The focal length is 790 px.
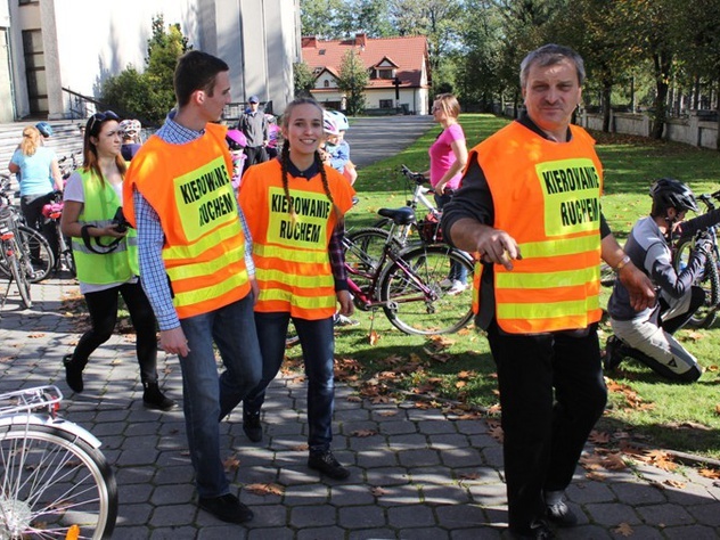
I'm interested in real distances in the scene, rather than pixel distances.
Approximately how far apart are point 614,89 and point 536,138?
5088cm

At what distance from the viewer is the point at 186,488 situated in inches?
164

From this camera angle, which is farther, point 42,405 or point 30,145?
point 30,145

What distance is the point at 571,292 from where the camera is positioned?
322cm

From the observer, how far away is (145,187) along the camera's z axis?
3341 mm

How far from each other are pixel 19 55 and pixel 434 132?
20019 mm

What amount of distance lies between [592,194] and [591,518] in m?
1.58

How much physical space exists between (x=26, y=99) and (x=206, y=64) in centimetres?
3157

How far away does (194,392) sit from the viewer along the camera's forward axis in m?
3.60

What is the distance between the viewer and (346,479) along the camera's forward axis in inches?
167

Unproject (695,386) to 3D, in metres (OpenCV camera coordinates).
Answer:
(2.31, 0.80, 5.45)

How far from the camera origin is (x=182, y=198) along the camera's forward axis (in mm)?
3413

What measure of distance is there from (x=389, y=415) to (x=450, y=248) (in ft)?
6.98

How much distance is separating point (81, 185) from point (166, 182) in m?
1.89

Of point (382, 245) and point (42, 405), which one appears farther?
point (382, 245)

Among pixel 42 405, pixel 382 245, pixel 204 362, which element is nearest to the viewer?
pixel 42 405

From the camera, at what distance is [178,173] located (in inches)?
134

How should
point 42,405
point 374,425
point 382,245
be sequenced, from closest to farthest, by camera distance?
point 42,405, point 374,425, point 382,245

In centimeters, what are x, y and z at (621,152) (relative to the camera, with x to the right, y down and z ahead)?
(915, -412, 2764)

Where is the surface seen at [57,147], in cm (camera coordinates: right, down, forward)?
(-960, -389, 2511)

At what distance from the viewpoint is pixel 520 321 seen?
316 centimetres

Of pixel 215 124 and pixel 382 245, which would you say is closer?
pixel 215 124

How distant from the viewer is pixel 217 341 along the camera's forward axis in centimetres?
374
